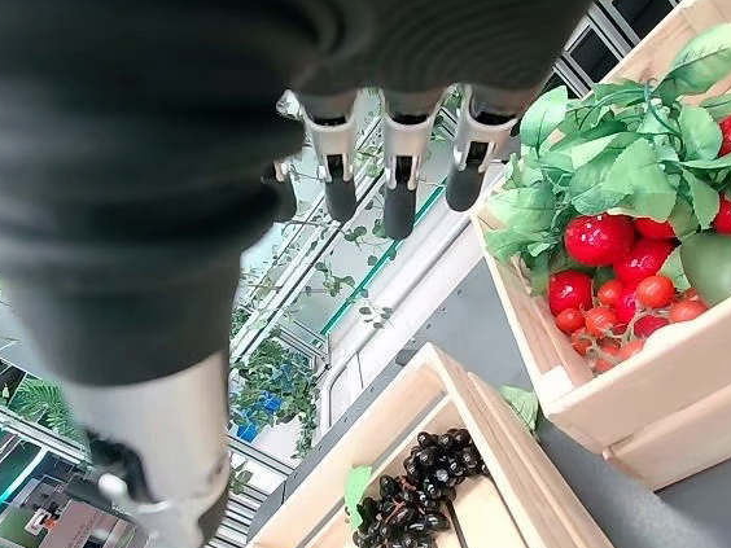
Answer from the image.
Out of pixel x=193, y=499 and pixel x=395, y=486, closest to the camera is pixel x=193, y=499.
The camera is separated from pixel x=551, y=442 by 14.9in.
Pixel x=567, y=8 is at a depth of 2.9in.
Seen from the camera, pixel x=598, y=200 lies at a depth of 12.2in.
In the real scene, pixel x=252, y=324 and pixel x=567, y=8 are separated by 37.6in, point to point.
A string stretched from pixel x=598, y=200 to pixel x=395, y=486 would measure 13.4in.
The range from the camera to pixel x=51, y=229 is 2.0in.
